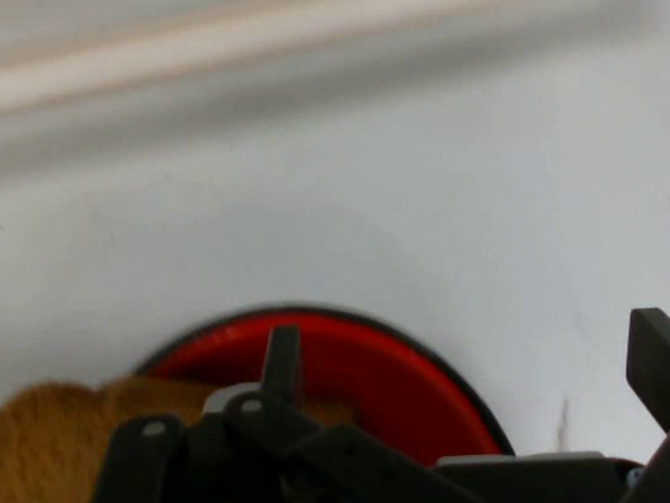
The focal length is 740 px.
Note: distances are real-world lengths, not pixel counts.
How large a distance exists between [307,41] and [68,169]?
0.14 metres

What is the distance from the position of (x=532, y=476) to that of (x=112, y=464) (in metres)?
0.06

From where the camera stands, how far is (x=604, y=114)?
32.2cm

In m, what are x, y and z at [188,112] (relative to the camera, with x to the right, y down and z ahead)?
(-0.065, -0.061, 0.330)

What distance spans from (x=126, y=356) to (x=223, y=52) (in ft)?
0.44

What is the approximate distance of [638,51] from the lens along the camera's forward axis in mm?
329

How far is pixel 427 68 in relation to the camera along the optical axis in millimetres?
331

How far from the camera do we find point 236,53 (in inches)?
9.33

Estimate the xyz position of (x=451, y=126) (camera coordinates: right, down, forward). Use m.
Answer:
(0.051, -0.055, 0.324)

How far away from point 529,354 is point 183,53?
0.571 ft

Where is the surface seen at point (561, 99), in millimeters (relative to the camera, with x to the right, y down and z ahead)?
(99, -67, 325)

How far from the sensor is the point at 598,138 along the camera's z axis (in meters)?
0.32

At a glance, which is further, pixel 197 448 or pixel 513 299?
pixel 513 299

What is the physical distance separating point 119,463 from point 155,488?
0.01m

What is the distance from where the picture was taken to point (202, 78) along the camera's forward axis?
13.15 inches

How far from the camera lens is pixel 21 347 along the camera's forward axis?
305 millimetres

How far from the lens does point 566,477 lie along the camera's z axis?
0.359 ft

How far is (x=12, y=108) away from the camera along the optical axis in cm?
23.5

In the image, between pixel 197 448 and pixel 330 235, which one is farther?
pixel 330 235

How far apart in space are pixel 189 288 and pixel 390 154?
0.10m
